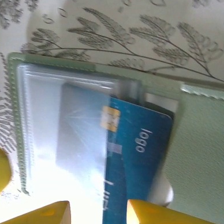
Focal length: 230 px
<question>So is the card holder at [221, 160] left of the fingers, or right of them?
A: right
B: left</question>
<answer>A</answer>
<question>What lateral offset separates the blue card at [138, 155] from the gripper's fingertips? [centimeters]</question>
<answer>right 1.8 cm</answer>
<question>Please estimate how far the card holder at [221, 160] lies ahead of the gripper tips along its pointing axis. [centimeters]</question>
<answer>0.9 cm</answer>
<question>Where is the card holder at [221, 160] vertically relative to where my hand is pointing, in the wrist camera image? [centimeters]</question>
<answer>up 1.9 cm</answer>
